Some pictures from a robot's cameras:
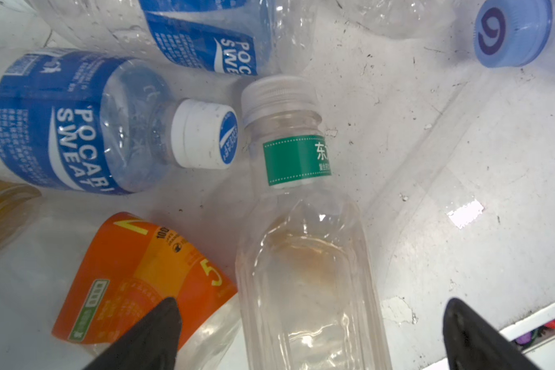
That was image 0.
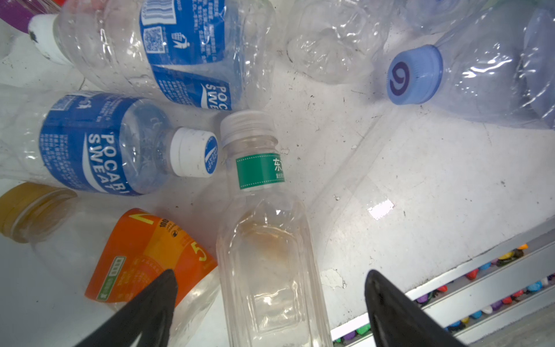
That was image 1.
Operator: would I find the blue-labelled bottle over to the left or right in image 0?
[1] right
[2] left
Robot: 2
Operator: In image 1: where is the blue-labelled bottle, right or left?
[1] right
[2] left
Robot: 2
